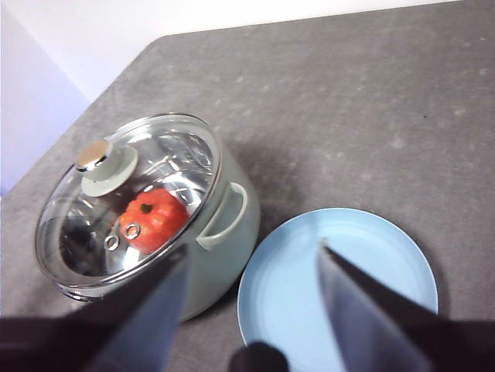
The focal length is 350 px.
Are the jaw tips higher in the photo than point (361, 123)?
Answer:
No.
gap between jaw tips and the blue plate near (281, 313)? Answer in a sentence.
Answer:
Right now, the blue plate near (281, 313) is 274 mm from the gripper tips.
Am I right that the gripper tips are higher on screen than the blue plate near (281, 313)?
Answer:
Yes.
